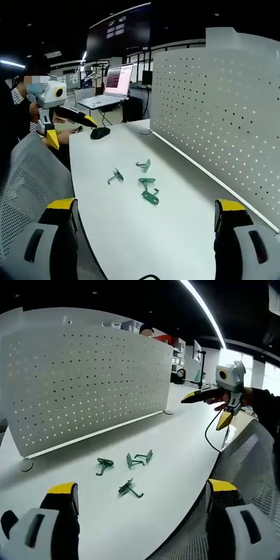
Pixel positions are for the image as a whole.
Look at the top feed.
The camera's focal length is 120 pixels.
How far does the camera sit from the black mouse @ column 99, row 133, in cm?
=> 52.9 cm
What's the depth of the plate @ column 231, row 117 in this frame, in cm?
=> 24.0 cm
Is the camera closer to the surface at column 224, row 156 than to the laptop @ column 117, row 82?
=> yes
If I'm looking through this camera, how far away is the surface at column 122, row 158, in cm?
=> 41.1 cm
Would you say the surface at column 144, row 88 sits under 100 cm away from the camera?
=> no
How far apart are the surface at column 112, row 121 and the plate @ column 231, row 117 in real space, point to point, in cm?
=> 285.6 cm
